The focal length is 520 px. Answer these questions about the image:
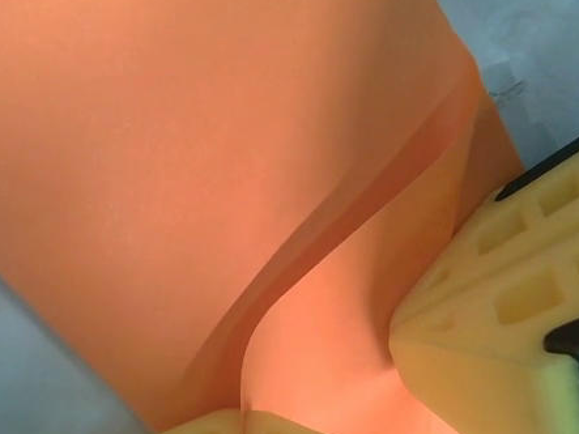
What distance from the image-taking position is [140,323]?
84mm

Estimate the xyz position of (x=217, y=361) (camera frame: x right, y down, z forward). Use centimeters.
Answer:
(-1.3, 2.6, 9.0)

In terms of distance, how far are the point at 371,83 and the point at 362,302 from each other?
0.140 ft

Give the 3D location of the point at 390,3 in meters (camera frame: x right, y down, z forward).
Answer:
(0.019, -0.041, 0.103)

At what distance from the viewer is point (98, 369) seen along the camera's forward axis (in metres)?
0.081

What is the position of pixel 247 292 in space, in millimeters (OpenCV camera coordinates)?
(-8, 14, 92)

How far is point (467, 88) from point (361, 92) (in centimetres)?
2.7

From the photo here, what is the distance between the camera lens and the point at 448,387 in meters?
0.088

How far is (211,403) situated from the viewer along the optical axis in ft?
0.295

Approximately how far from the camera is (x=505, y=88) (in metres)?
0.119

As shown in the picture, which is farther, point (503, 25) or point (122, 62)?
point (503, 25)

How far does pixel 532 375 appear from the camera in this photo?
64 millimetres

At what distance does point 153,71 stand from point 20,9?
0.021 meters

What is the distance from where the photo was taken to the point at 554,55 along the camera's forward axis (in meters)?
0.126

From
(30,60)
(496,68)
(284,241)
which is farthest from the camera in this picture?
(496,68)

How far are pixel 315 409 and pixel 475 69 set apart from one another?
7.8cm

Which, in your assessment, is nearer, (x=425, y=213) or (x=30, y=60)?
(x=30, y=60)

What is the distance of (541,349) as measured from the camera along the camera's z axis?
65 millimetres

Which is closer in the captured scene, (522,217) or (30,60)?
(30,60)

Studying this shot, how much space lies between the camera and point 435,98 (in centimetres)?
10.9

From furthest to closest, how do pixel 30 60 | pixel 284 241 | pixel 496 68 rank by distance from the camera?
pixel 496 68, pixel 284 241, pixel 30 60
